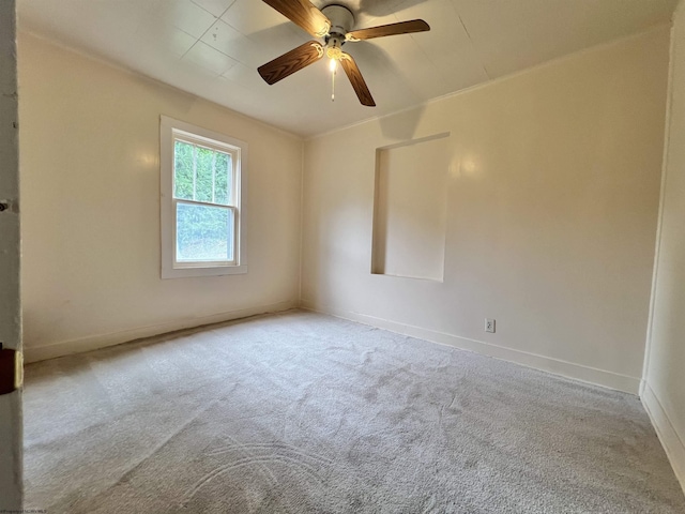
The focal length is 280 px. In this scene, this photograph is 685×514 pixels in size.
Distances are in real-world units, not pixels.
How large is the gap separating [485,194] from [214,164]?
3.10 metres

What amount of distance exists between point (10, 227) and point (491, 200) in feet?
9.86

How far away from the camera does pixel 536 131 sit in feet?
7.90

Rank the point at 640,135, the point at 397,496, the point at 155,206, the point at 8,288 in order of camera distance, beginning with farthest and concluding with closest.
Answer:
1. the point at 155,206
2. the point at 640,135
3. the point at 397,496
4. the point at 8,288

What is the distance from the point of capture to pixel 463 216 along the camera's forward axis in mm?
2838

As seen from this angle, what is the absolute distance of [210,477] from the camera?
47.9 inches

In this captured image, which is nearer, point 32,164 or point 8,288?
point 8,288

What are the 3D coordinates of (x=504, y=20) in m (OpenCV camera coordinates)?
(1.12, -1.63, 1.91)

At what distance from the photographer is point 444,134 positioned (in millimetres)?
2994

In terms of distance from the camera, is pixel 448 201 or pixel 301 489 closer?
pixel 301 489

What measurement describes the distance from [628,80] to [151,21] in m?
3.53

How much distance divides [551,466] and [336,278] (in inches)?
116

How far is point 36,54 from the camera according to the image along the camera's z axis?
2209mm

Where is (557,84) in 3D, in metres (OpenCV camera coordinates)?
(1.79, -1.44, 2.30)

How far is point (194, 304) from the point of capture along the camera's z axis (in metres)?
3.24

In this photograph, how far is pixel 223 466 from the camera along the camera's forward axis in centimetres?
127

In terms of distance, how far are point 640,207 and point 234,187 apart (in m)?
3.94

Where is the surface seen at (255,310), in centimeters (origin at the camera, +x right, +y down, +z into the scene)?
(-123, 75, 389)

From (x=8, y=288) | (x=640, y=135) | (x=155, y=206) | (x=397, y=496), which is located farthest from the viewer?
(x=155, y=206)

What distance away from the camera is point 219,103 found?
10.6ft

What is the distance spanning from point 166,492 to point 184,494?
0.08 m

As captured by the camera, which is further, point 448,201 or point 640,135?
point 448,201

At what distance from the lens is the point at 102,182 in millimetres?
2553
